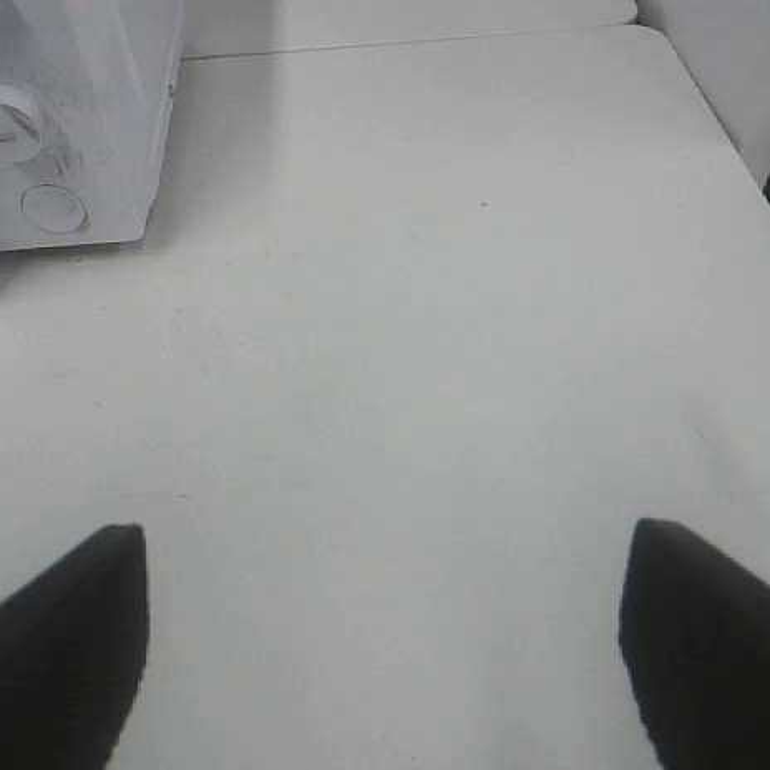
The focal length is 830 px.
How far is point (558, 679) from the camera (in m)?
0.35
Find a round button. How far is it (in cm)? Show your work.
Location: (55, 208)
Edges: (24, 209), (85, 209)
Size in the image = 85 − 24 = 61 px
Physical size ≈ 3.5 cm
Depth = focal length × physical size ÷ size in the image = 830 × 3.5 ÷ 61 = 47.6 cm
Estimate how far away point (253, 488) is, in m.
0.41
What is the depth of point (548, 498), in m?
0.40
